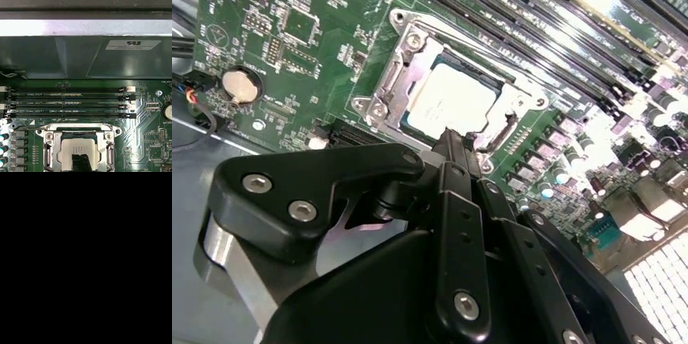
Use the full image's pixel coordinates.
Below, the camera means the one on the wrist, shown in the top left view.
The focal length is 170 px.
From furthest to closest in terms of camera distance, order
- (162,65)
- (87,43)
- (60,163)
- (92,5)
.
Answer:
(60,163)
(162,65)
(87,43)
(92,5)

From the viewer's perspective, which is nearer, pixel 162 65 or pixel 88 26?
pixel 88 26

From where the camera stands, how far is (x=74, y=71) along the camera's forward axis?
17.6cm

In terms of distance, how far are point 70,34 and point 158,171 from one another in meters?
0.209

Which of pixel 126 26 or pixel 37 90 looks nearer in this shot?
pixel 126 26

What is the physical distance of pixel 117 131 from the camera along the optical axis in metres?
0.211

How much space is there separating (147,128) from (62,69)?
128 mm

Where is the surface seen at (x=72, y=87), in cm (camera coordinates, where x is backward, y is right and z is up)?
(-21.2, -1.7, -0.2)

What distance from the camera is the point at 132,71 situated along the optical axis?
0.183 metres

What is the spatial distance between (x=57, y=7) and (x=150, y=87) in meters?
0.183

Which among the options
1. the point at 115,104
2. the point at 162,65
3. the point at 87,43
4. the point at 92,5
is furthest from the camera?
the point at 115,104

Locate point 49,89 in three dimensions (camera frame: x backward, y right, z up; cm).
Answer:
(-20.9, -4.5, -0.5)

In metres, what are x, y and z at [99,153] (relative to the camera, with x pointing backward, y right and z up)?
(-0.199, 0.016, -0.078)

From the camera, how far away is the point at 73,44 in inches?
4.18

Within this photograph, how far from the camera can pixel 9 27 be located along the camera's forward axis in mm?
65

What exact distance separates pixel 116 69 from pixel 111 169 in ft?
0.377

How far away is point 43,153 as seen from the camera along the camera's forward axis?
19.2 centimetres

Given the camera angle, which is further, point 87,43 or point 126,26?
point 87,43

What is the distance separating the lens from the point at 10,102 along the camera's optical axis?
19.7cm

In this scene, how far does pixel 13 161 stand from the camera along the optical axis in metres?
0.193

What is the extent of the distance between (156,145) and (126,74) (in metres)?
0.094

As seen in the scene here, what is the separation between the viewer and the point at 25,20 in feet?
0.216

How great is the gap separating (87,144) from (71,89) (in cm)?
6.8
